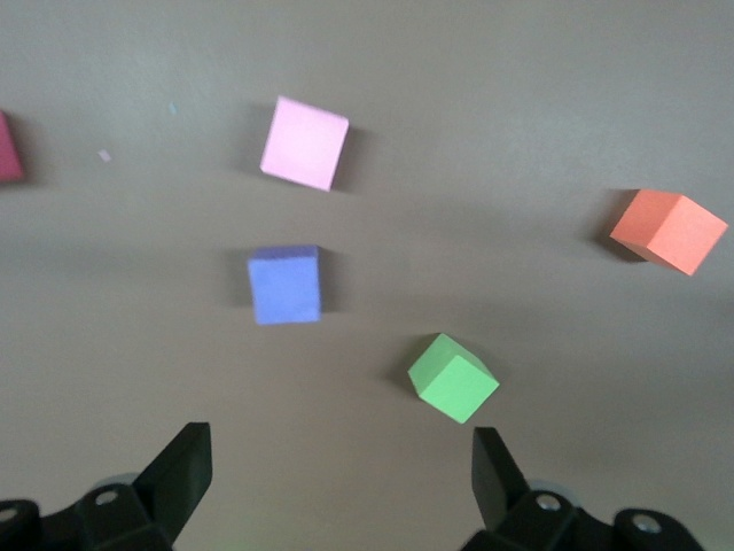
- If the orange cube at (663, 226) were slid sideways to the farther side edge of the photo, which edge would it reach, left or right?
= left
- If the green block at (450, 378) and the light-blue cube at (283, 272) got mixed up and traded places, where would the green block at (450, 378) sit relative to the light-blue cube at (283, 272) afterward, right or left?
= left
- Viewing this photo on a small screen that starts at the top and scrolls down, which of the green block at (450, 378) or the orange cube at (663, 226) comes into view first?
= the orange cube
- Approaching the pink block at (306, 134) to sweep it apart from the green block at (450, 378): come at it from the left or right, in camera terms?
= right
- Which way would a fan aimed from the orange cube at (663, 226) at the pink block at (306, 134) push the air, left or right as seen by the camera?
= left
